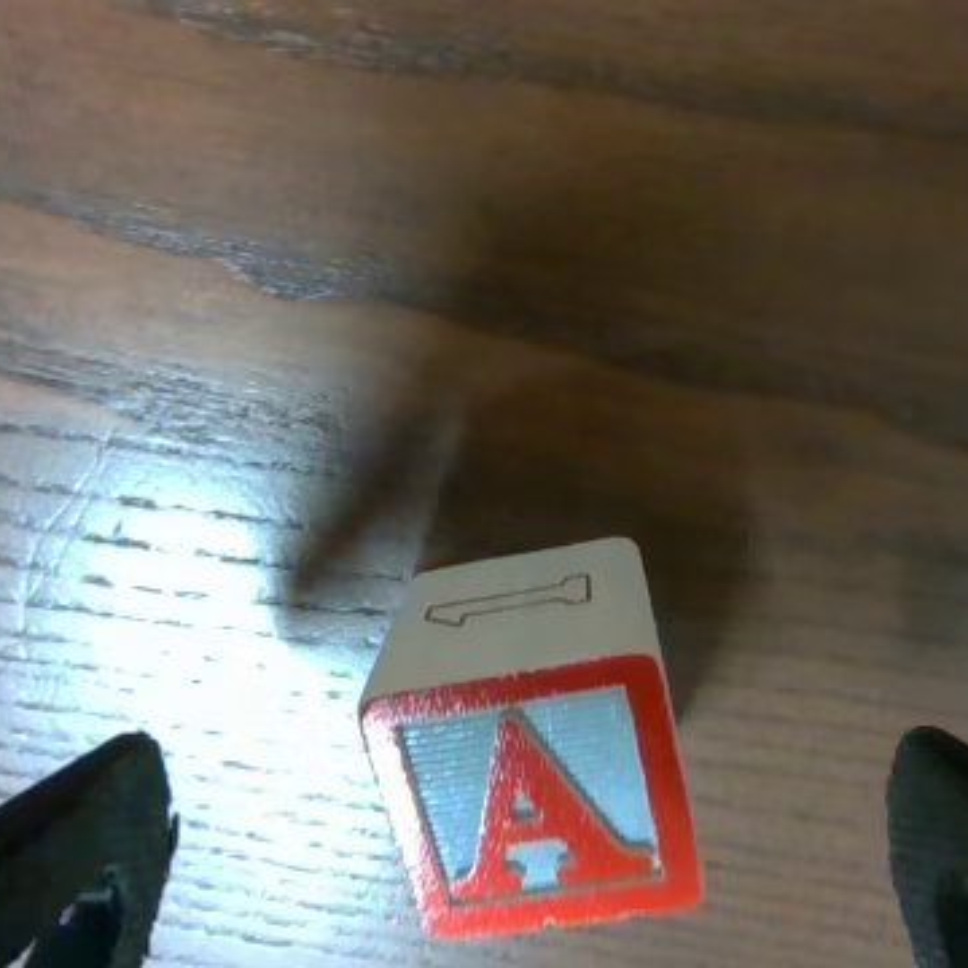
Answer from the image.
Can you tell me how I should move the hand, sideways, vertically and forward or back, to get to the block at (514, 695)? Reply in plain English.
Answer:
In the tool frame, the block at (514, 695) is offset from the fingertips by 0.0 centimetres right, 1.8 centimetres up and 0.5 centimetres back.
